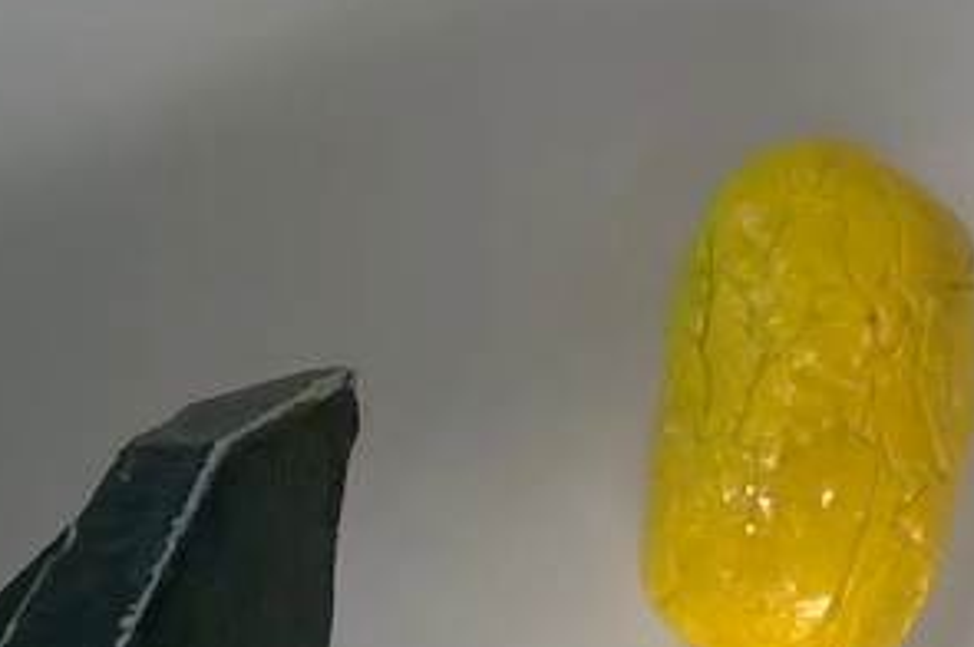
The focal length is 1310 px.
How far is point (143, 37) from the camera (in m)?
0.216
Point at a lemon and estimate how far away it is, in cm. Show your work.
Pixel: (827, 348)
Endpoints: (662, 402), (971, 436)
Apparent size = √((971 - 662)² + (436 - 402)²) = 311 px
Real size ≈ 4.3 cm
Depth = focal length × real size / apparent size = 1310 × 4.3 / 311 = 18.1 cm
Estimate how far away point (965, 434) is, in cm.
18.2
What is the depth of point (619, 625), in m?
0.195
